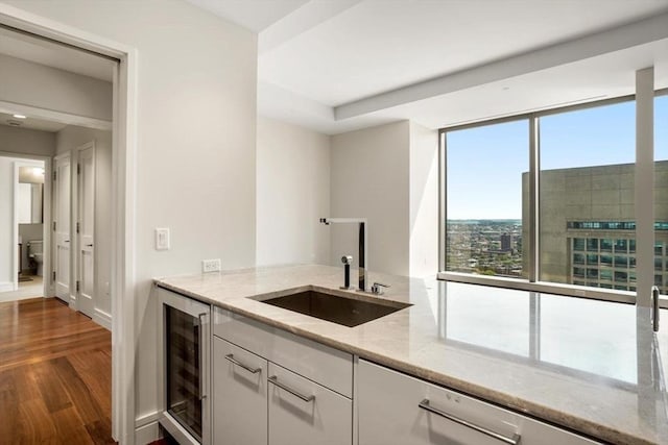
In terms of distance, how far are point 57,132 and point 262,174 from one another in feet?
10.5

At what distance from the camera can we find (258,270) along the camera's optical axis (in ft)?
7.66

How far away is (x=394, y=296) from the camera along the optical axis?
5.20ft

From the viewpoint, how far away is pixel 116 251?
1.93 m

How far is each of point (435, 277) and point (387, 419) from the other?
432 cm

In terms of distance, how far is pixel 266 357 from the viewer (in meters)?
1.26

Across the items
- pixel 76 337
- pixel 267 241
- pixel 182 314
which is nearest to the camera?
pixel 182 314

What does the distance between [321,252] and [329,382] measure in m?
4.24

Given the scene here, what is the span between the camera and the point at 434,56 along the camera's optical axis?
10.6 ft

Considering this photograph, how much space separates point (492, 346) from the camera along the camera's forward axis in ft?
3.12

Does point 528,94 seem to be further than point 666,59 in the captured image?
Yes

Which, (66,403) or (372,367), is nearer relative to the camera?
(372,367)

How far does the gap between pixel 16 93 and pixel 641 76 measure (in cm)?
525

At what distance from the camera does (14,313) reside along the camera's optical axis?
4.42 m

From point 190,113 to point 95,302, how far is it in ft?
10.8

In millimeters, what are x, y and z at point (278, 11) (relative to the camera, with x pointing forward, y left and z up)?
(2199, 346, 1306)

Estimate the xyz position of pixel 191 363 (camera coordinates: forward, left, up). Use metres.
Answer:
(1.72, 0.69, -0.68)

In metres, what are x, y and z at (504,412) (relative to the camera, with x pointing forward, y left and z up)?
(0.71, -0.34, -0.38)

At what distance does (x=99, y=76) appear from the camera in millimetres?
3412

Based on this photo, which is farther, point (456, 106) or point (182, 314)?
point (456, 106)

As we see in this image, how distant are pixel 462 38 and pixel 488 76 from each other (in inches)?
25.7

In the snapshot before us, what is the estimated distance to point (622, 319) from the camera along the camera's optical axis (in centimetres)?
122

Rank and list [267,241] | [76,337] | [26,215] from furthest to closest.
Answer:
1. [26,215]
2. [267,241]
3. [76,337]
